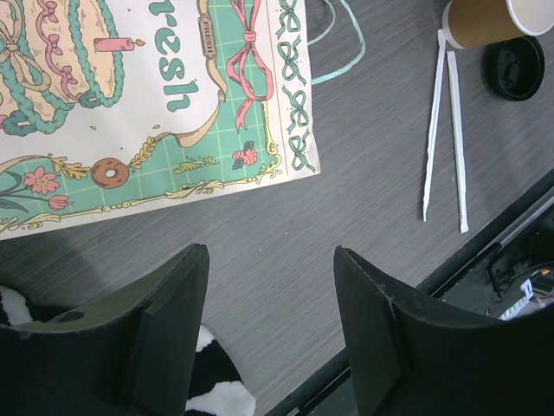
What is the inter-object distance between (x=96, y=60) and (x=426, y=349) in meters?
0.216

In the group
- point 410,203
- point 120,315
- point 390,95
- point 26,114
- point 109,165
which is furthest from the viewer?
point 410,203

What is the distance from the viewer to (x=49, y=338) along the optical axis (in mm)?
45

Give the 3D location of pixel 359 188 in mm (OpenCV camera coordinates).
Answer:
(98, -25, 406)

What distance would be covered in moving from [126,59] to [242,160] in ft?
0.310

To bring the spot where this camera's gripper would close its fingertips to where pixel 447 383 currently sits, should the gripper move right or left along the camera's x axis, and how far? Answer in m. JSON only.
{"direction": "right", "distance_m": 0.033}

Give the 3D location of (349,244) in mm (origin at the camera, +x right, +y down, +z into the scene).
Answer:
(86, 42, 411)

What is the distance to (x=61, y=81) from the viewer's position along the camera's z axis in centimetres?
18.7

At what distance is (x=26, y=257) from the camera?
29.1cm

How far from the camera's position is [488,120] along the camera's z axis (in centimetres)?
47.0

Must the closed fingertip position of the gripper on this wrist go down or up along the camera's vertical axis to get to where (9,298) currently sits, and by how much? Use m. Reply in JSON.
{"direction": "down", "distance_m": 0.052}

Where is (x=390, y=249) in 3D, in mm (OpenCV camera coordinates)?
(145, 50, 435)

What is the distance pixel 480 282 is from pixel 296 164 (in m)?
0.403

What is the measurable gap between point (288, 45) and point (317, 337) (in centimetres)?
32.3

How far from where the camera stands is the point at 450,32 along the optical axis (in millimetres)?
414

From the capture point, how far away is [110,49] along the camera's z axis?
19.4cm

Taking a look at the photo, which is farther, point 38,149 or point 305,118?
point 305,118

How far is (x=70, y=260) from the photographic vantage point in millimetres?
304

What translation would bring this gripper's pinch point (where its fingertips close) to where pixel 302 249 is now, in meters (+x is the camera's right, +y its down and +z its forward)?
(0.031, 0.027, 0.239)

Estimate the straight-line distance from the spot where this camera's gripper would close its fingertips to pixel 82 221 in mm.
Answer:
132

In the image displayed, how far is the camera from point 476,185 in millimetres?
477

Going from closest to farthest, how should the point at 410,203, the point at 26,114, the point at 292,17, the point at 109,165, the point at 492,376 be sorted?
the point at 492,376 < the point at 26,114 < the point at 109,165 < the point at 292,17 < the point at 410,203

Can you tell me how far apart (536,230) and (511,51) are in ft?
0.889

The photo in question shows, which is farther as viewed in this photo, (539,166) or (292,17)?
(539,166)

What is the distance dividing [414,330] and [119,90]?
205 mm

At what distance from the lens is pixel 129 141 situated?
0.210 meters

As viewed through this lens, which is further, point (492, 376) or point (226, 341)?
point (226, 341)
